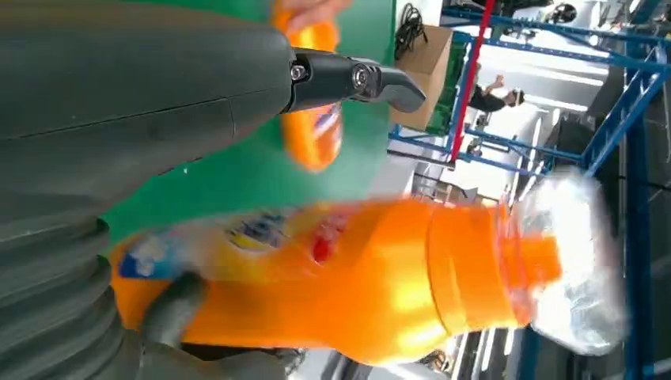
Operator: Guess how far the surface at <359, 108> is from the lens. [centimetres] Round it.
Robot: about 78 cm
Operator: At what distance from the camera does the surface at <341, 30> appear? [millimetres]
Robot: about 573 mm
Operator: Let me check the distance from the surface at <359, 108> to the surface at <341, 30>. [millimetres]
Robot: about 228 mm
